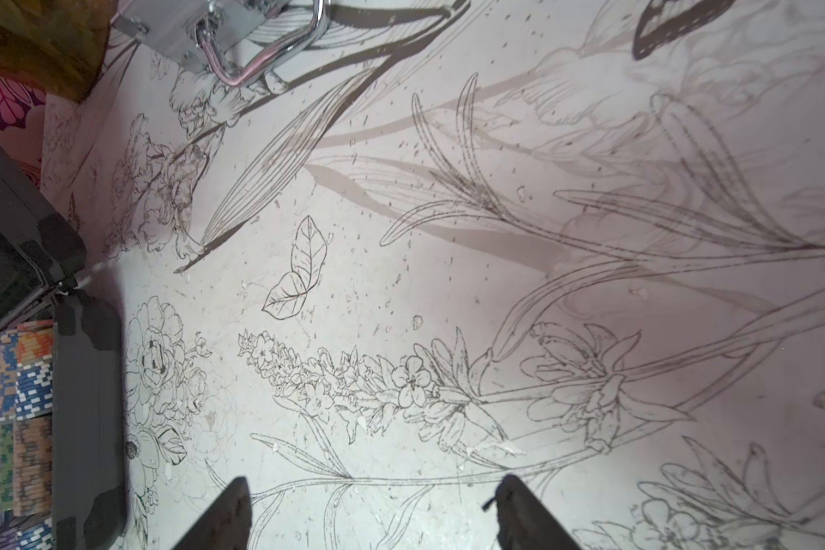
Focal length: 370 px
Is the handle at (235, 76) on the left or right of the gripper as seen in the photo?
Pretty sure it's left.
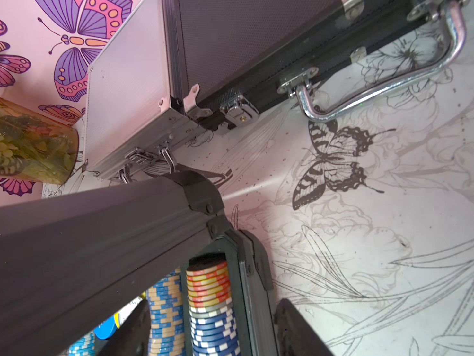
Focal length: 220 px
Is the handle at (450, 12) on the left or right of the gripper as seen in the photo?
Pretty sure it's right.
